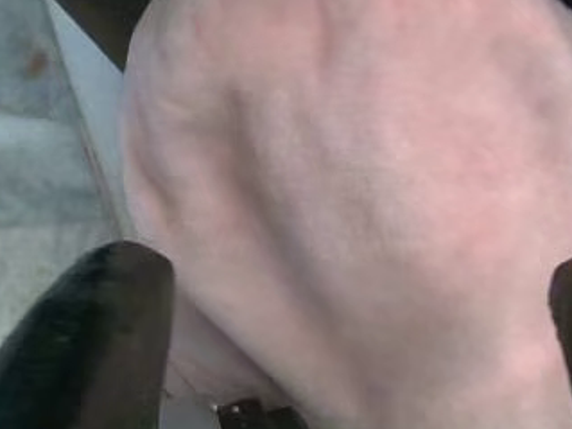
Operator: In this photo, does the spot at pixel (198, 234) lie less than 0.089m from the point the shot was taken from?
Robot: no
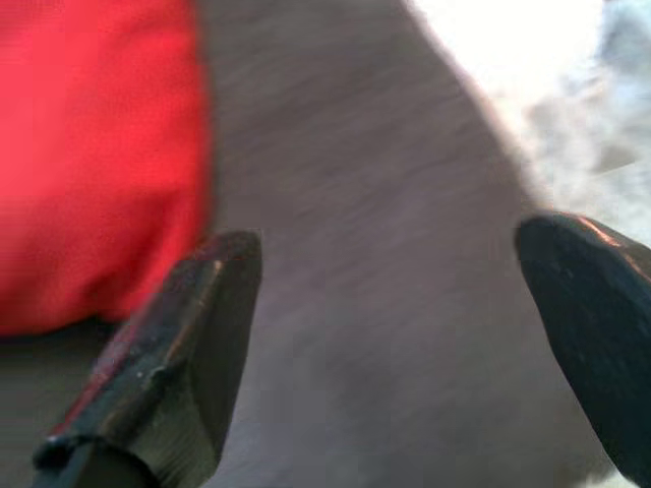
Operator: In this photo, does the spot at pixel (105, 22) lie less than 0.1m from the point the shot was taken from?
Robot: no
